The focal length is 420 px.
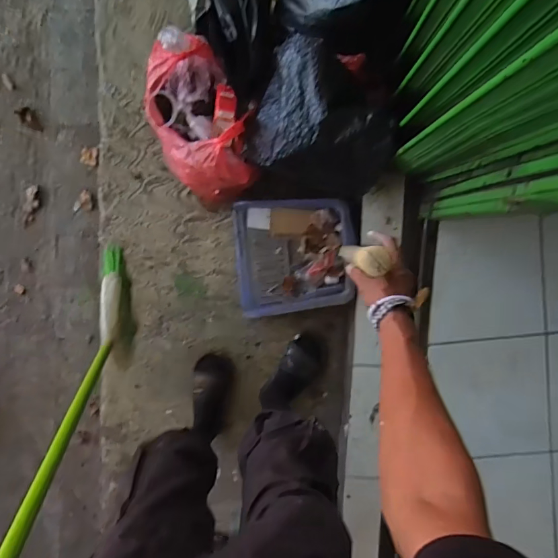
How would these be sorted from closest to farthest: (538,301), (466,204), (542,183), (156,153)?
1. (542,183)
2. (466,204)
3. (538,301)
4. (156,153)

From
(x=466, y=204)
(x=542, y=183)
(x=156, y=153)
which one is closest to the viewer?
(x=542, y=183)

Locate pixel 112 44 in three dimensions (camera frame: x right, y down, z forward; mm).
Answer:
(-435, -613, 1102)

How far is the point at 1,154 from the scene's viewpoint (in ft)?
3.909

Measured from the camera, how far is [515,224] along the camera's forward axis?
0.984 m

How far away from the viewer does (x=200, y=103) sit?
2.992 ft

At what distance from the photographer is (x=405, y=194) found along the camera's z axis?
39.70 inches

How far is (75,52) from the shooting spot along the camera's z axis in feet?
3.747

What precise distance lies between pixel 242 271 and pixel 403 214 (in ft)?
1.428

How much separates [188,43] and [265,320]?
2.232 ft

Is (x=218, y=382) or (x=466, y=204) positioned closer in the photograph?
(x=466, y=204)

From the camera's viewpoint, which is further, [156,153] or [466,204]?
[156,153]

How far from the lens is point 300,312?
113.6 cm

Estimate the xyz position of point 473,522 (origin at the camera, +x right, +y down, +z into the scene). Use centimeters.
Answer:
(14.0, 17.5, 30.2)

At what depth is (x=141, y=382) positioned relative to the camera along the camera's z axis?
3.868ft

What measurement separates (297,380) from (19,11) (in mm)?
1249

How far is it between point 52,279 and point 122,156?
410 millimetres

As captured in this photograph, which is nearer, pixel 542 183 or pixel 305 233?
pixel 542 183

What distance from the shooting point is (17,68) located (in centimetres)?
116.3

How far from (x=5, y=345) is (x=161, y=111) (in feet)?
2.797

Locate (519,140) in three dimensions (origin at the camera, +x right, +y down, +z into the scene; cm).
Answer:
(31.3, -18.1, 54.7)

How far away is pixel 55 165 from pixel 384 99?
2.937 ft

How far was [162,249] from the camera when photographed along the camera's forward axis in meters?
1.147
